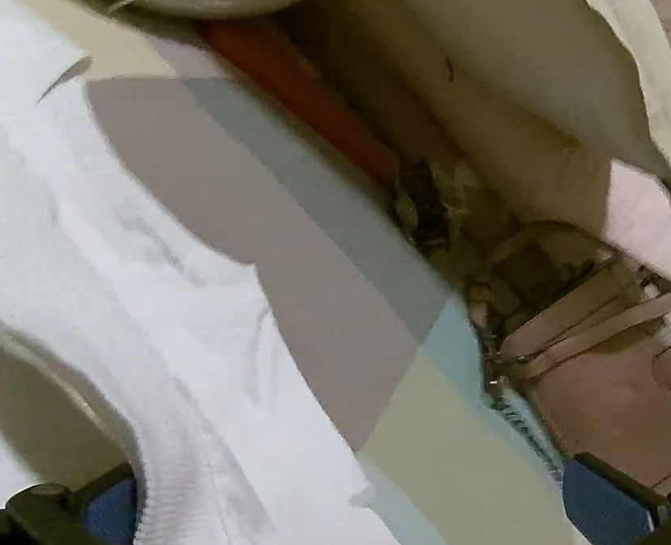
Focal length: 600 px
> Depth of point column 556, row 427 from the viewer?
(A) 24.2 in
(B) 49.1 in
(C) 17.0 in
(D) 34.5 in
C
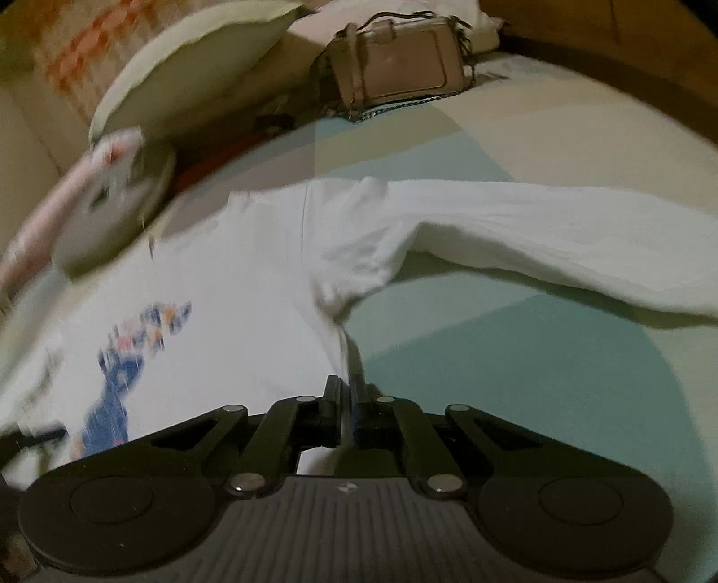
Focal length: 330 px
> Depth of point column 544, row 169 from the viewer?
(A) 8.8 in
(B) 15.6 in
A
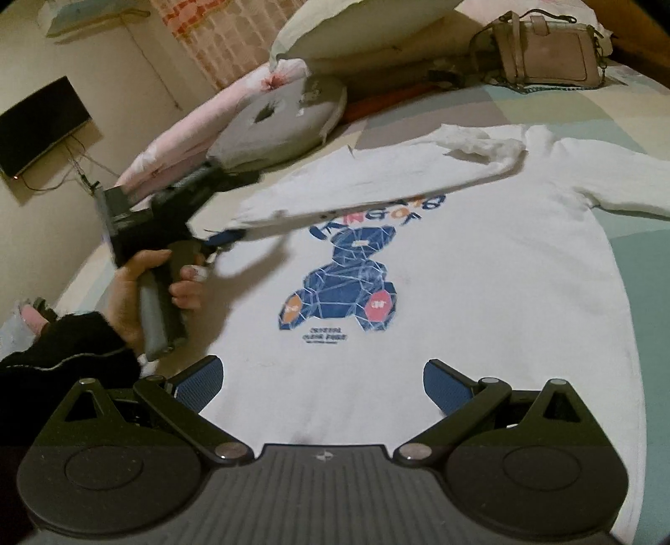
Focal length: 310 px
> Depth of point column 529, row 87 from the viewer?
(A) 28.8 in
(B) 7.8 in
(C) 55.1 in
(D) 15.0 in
D
